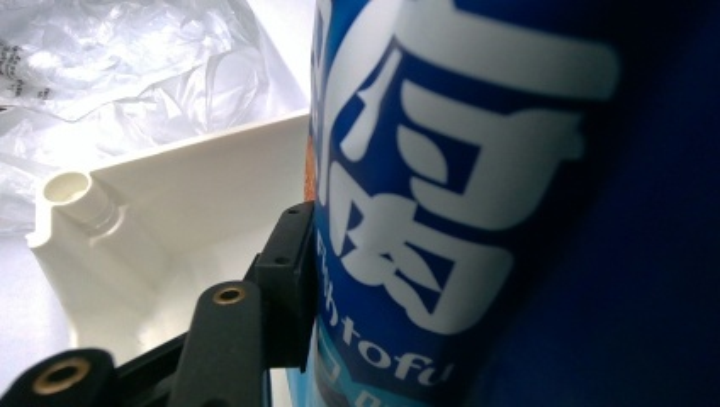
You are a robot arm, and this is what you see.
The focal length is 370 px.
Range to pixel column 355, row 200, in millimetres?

56 mm.

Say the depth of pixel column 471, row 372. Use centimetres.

6.4 cm.

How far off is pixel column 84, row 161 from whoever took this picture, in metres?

0.189 m.

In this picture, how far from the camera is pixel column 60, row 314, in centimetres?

19.6 cm.

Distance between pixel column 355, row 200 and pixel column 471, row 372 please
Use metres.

0.037 m.

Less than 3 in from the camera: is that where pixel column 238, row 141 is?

Nope.

